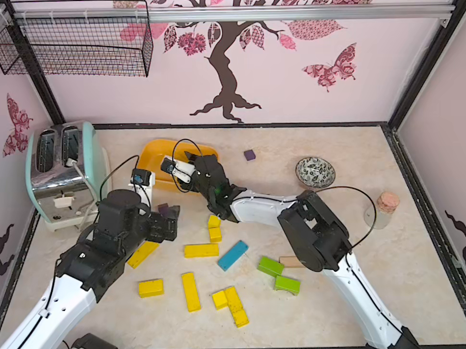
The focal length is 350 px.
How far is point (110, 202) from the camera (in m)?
0.568
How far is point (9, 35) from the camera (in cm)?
95.2
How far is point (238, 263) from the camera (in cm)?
91.5
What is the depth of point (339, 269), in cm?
63.5
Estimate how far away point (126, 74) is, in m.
0.894
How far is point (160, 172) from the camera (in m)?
0.892
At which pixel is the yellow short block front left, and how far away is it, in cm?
(156, 287), 85.7 cm
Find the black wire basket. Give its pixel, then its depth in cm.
(20, 48), 102.5 cm
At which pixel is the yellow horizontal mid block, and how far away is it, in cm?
(190, 250), 93.2 cm
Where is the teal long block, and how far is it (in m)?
(226, 262), 0.914 m
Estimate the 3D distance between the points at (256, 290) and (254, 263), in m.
0.069
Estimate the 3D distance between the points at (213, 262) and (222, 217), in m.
0.163
